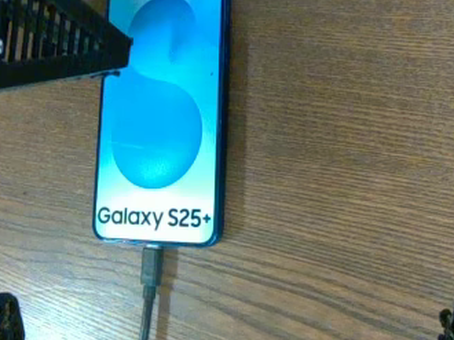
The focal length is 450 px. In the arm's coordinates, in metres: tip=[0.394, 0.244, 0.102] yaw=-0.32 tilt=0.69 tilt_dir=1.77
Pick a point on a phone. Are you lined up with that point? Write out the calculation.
Phone: at (158, 190)
Spot straight below the gripper: (335, 274)
Error right in the picture ≈ -0.085 m
Error up in the picture ≈ 0.038 m
Picture right, in the arm's axes = (cos(yaw), sin(yaw)) = (cos(-0.32), sin(-0.32)) = (0.949, -0.315)
Picture up, in the arm's axes = (-sin(yaw), cos(yaw)) = (0.315, 0.949)
Move = error right × picture right + error up × picture up = -0.085 × (0.949, -0.315) + 0.038 × (0.315, 0.949) = (-0.069, 0.063) m
Target = tip + move = (0.394, 0.244) + (-0.069, 0.063) = (0.325, 0.307) m
Length of the move = √((-0.069)² + 0.063²) = 0.093 m
Lined up (within 0.02 m)? 0.093 ≥ 0.02, so no
